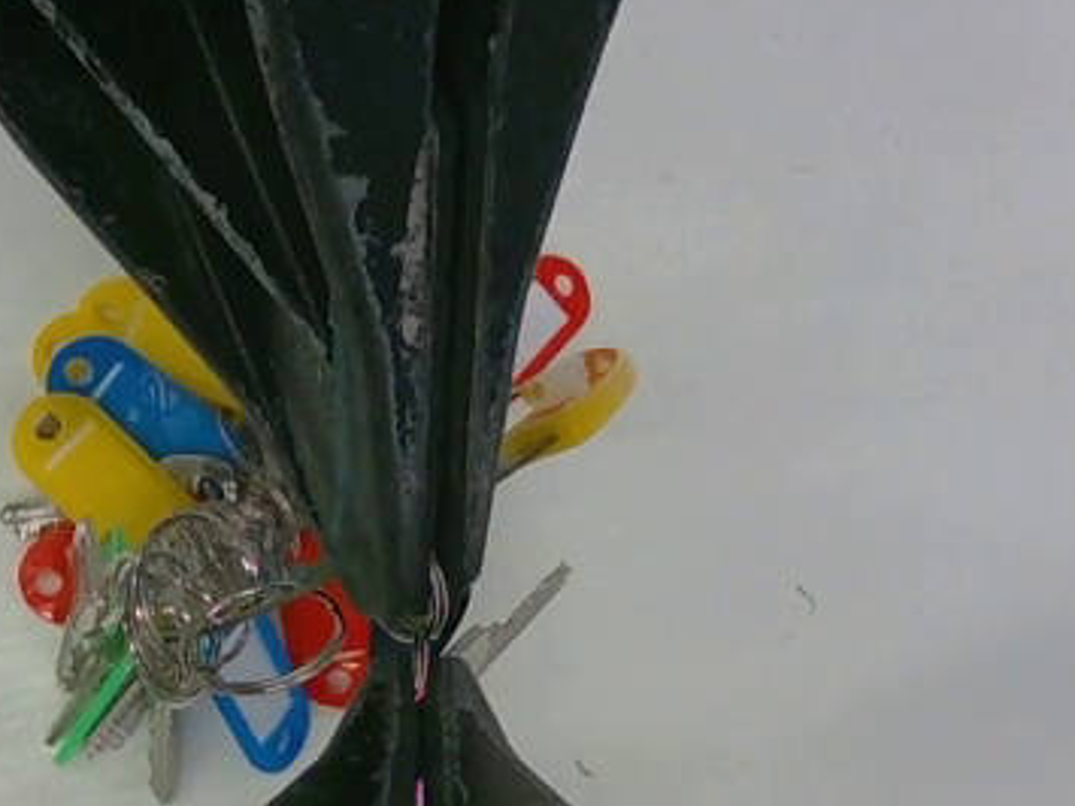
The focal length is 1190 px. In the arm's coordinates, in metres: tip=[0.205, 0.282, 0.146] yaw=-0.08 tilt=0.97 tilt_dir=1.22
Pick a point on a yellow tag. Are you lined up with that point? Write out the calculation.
Yellow tag: pixel (86, 465)
Where the gripper would land, going straight down: (234, 638)
Error right in the picture ~ -0.031 m
Error up in the picture ~ 0.038 m
Picture right, in the arm's axes = (cos(yaw), sin(yaw)) = (cos(-0.08), sin(-0.08)) = (0.997, -0.080)
Picture up, in the arm's axes = (-sin(yaw), cos(yaw)) = (0.080, 0.997)
Move = error right * picture right + error up * picture up = -0.031 * (0.997, -0.080) + 0.038 * (0.080, 0.997) = (-0.028, 0.040) m
Goal = tip + move = (0.205, 0.282) + (-0.028, 0.040) = (0.177, 0.322) m
Length of the move = sqrt((-0.028)**2 + 0.040**2) = 0.049 m
Lined up (within 0.02 m)? 0.049 >= 0.02, so no
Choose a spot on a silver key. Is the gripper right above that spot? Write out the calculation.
Silver key: pixel (489, 640)
Where the gripper would land, going straight down: (234, 638)
Error right in the picture ~ 0.069 m
Error up in the picture ~ -0.002 m
Picture right, in the arm's axes = (cos(yaw), sin(yaw)) = (cos(-0.08), sin(-0.08)) = (0.997, -0.080)
Picture up, in the arm's axes = (-sin(yaw), cos(yaw)) = (0.080, 0.997)
Move = error right * picture right + error up * picture up = 0.069 * (0.997, -0.080) + (-0.002) * (0.080, 0.997) = (0.069, -0.008) m
Goal = tip + move = (0.205, 0.282) + (0.069, -0.008) = (0.274, 0.274) m
Length of the move = sqrt(0.069**2 + (-0.008)**2) = 0.069 m
Lined up (within 0.02 m)? 0.069 >= 0.02, so no
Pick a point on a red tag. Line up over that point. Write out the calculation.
Red tag: pixel (570, 292)
Where the gripper would land, going straight down: (234, 638)
Error right in the picture ~ 0.088 m
Error up in the picture ~ 0.086 m
Picture right, in the arm's axes = (cos(yaw), sin(yaw)) = (cos(-0.08), sin(-0.08)) = (0.997, -0.080)
Picture up, in the arm's axes = (-sin(yaw), cos(yaw)) = (0.080, 0.997)
Move = error right * picture right + error up * picture up = 0.088 * (0.997, -0.080) + 0.086 * (0.080, 0.997) = (0.095, 0.079) m
Goal = tip + move = (0.205, 0.282) + (0.095, 0.079) = (0.300, 0.361) m
Length of the move = sqrt(0.095**2 + 0.079**2) = 0.124 m
Lined up already (within 0.02 m)? 0.124 >= 0.02, so no
